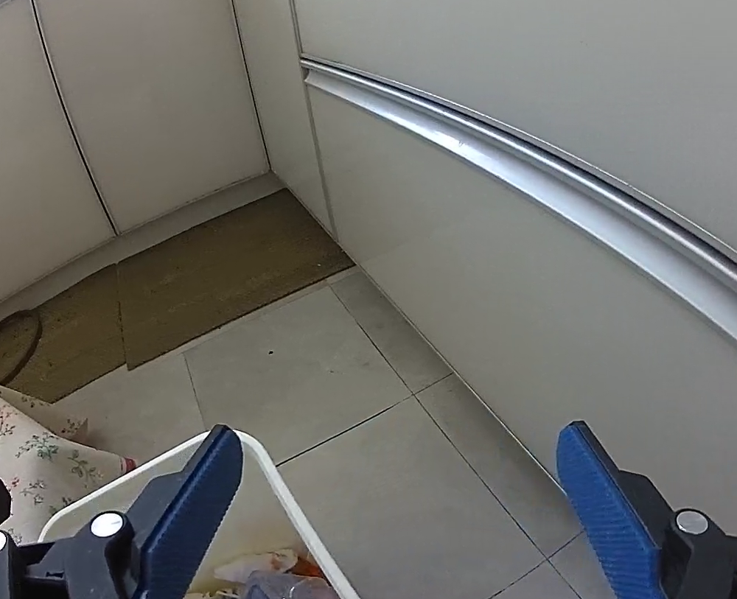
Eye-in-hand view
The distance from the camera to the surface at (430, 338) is 0.579 m.
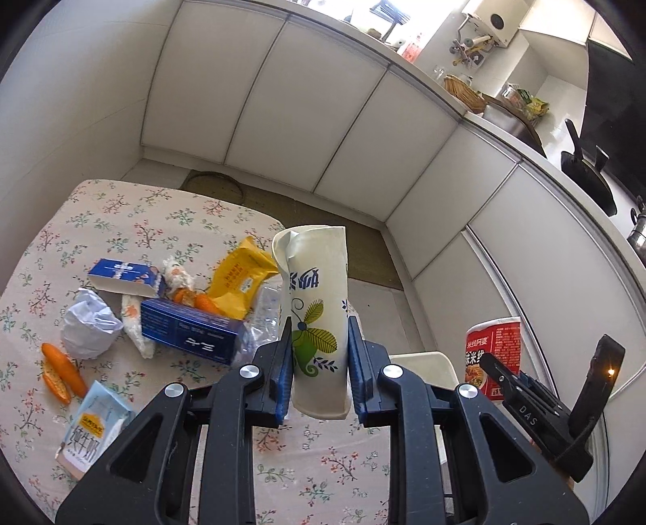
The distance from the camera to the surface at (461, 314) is 0.711 m.
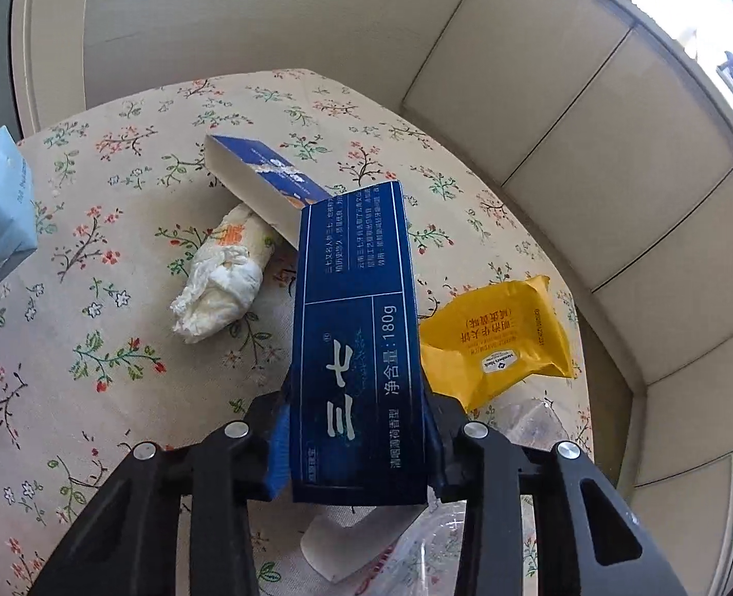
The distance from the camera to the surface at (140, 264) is 0.146 m.
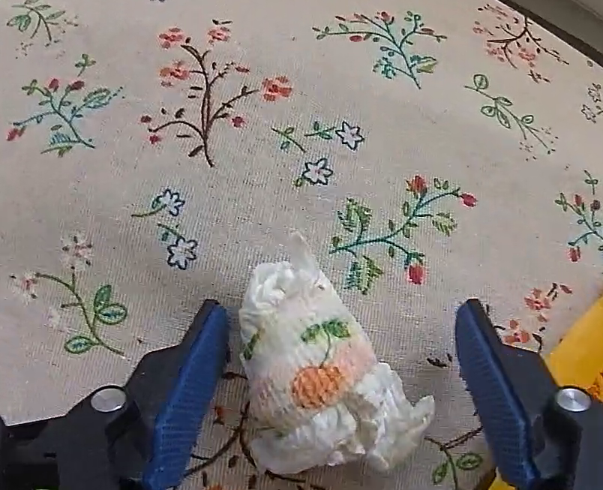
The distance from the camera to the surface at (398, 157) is 0.149 m.
